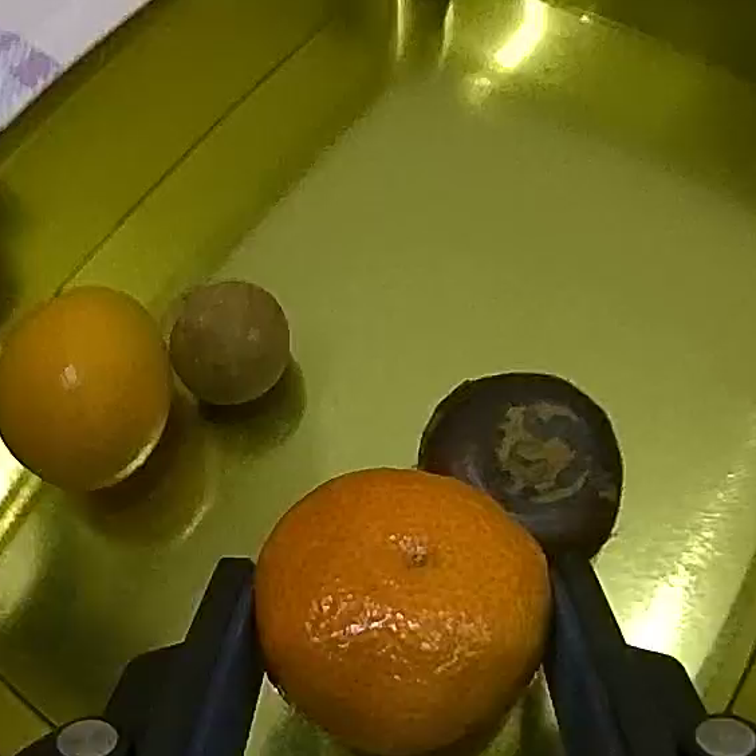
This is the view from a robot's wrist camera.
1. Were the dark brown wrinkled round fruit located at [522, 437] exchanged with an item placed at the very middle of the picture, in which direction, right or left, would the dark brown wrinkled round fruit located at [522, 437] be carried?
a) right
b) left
b
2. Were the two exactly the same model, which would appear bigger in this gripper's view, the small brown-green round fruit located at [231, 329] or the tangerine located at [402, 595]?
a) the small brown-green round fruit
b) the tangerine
b
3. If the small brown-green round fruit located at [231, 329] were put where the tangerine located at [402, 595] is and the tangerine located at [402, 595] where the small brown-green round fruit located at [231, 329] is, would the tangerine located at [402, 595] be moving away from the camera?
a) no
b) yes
b
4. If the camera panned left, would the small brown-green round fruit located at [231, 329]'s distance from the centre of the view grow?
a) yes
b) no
b
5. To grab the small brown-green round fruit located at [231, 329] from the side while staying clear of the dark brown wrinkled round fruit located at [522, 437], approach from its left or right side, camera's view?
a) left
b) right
a
